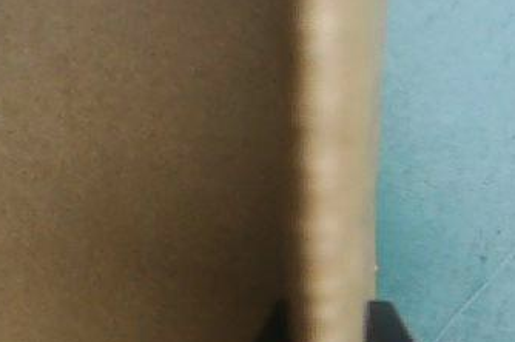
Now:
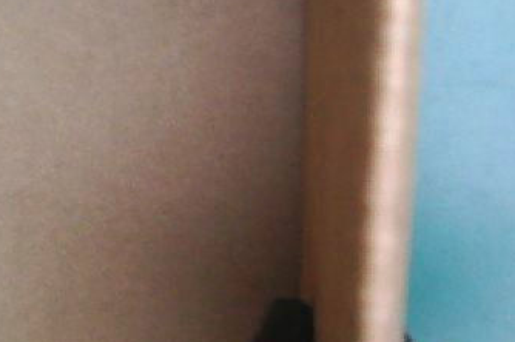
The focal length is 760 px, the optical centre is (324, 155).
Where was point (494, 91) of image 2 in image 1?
out of view
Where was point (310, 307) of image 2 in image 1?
on the gripper
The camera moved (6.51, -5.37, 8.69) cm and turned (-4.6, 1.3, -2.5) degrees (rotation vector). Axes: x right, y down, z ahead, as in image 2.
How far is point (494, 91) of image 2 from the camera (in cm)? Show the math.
In image 1: out of view, so can't triangulate
Depth by eye ≈ 15.6 cm
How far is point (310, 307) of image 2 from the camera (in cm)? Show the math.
In image 1: it moves with the camera, so can't triangulate
Depth by eye ≈ 11.6 cm
